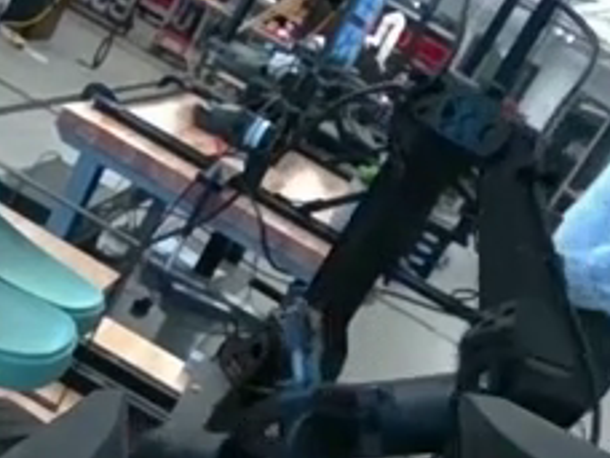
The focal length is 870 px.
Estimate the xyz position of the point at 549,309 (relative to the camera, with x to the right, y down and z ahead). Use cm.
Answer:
(17.5, 5.9, 64.1)

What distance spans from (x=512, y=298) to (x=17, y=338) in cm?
36.1

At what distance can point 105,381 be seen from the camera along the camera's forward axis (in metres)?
0.832

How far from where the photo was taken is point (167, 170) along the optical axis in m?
1.819

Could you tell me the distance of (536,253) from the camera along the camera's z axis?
0.666m

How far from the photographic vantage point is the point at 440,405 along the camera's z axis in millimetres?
630

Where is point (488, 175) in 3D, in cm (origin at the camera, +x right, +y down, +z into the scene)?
(14.8, -4.3, 72.8)

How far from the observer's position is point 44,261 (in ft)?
1.961

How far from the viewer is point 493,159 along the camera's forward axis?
0.724m

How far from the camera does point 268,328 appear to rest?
0.790 m

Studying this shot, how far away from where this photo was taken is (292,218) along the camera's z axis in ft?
6.172

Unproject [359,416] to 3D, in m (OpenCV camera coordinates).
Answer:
(0.038, 0.135, 0.623)

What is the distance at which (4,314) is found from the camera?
49.6 cm
